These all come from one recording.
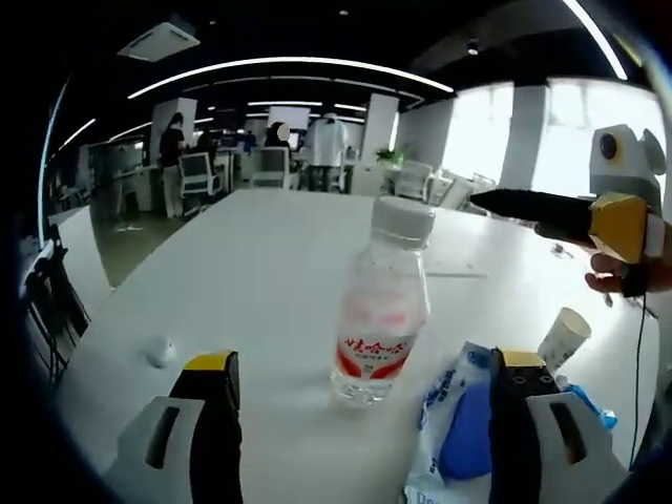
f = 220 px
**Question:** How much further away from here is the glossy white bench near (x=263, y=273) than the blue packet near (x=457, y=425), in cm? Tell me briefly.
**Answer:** by 19.1 cm

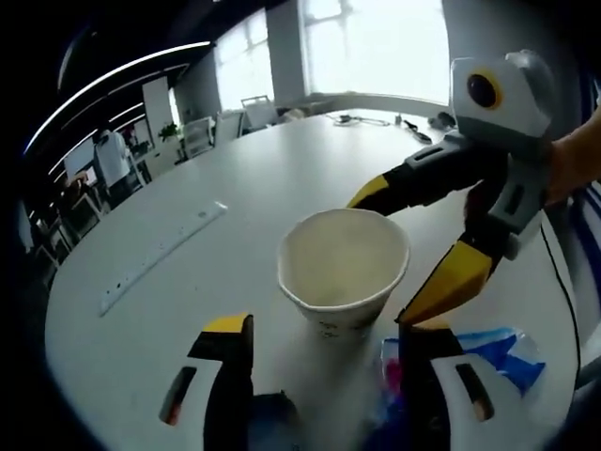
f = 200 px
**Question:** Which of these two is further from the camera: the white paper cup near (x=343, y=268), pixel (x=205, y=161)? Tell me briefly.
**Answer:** Farther: pixel (x=205, y=161)

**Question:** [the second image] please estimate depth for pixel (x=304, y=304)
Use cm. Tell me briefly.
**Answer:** Its depth is about 8.0 cm.

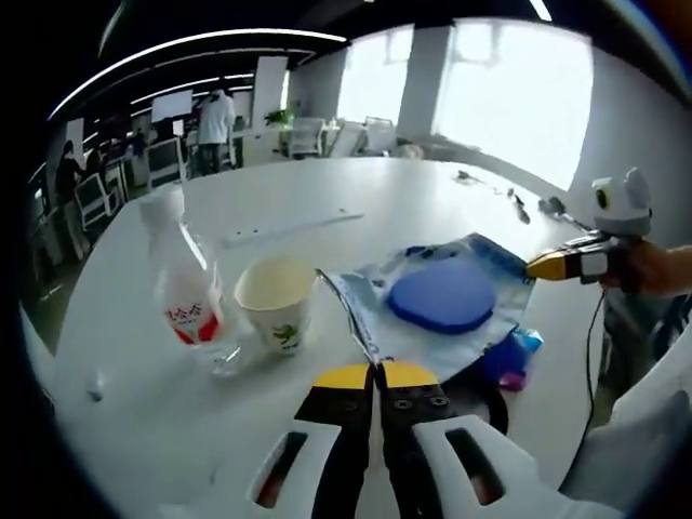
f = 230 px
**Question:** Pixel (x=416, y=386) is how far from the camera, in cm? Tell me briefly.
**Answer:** I'd say 8.5 cm.

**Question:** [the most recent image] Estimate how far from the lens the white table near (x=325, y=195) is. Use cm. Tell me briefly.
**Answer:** The white table near (x=325, y=195) sits about 57.9 cm away.

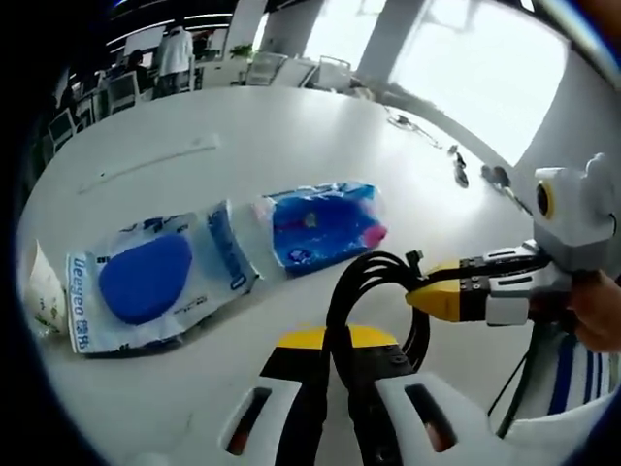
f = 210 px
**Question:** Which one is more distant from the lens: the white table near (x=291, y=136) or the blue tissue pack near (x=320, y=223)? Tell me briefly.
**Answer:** the white table

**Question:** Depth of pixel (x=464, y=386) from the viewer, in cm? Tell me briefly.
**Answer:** About 14.0 cm from the camera.

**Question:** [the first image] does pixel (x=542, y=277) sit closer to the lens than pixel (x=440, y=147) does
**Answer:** Yep.

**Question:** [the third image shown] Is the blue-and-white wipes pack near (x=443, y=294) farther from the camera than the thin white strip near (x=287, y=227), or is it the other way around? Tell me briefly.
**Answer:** the thin white strip

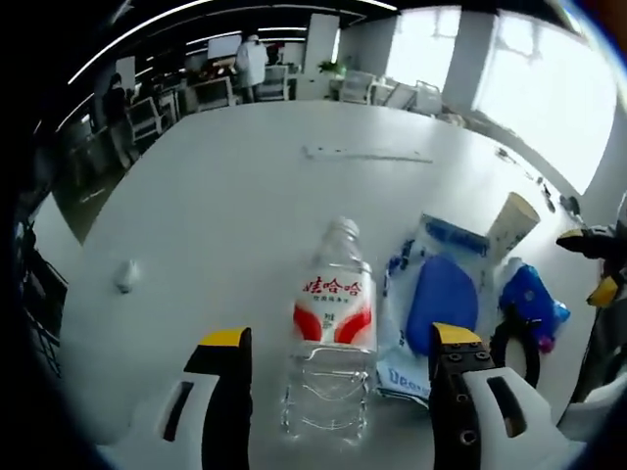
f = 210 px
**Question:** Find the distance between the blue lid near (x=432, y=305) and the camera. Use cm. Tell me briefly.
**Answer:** 16.8 cm, roughly.

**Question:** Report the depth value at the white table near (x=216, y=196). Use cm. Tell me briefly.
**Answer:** It's roughly 24.9 cm from the lens.

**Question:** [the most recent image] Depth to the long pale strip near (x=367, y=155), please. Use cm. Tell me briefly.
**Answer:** About 38.1 cm from the camera.

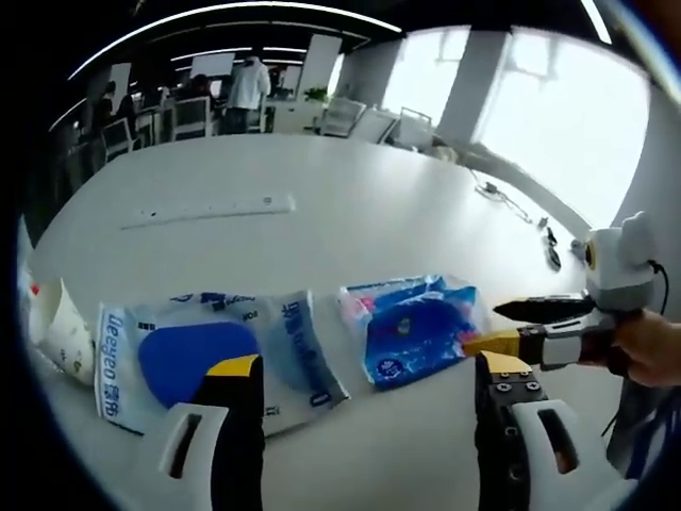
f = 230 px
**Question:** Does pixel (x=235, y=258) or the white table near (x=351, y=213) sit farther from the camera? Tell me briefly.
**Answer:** The white table near (x=351, y=213), by depth.

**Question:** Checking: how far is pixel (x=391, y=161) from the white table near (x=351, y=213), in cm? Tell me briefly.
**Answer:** Just about 43.7 cm.

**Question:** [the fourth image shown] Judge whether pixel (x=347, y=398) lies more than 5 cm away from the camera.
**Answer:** Yep.

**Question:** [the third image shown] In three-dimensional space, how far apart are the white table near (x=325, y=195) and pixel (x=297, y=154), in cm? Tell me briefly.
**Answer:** ~271.4 cm

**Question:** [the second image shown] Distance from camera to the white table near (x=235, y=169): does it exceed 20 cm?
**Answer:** Yep.

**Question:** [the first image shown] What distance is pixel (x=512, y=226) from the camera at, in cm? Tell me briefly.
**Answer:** 102.7 cm or so.

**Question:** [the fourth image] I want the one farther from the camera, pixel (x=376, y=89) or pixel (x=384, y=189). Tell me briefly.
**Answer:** My answer is pixel (x=376, y=89).

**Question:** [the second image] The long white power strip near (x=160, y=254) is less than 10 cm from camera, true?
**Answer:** Nope.

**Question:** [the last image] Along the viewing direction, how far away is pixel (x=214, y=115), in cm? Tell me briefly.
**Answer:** Roughly 167.5 cm from the viewpoint.

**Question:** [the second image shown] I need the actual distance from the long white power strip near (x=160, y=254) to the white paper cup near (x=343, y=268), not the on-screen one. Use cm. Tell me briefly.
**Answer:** It's about 27.9 cm.

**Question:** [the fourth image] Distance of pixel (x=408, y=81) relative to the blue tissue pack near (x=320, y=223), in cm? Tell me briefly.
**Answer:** About 252.0 cm, straight-line.

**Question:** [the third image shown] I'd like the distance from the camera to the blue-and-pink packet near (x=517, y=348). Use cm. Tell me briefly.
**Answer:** It's roughly 21.2 cm from the lens.

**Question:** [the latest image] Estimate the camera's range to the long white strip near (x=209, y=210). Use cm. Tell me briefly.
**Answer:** 27.2 cm.

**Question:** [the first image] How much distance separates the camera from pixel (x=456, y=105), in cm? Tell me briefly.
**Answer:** It's about 335.3 cm away.

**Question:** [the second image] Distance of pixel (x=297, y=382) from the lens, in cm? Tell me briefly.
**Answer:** Its depth is about 11.2 cm.

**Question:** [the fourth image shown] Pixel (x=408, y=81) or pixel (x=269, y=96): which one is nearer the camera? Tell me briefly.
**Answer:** Pixel (x=269, y=96), I think.

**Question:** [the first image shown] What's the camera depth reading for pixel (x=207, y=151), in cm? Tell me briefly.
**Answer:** 204.9 cm from the camera.

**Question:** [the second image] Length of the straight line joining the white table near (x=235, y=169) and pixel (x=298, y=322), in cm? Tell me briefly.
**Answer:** 43.3 cm

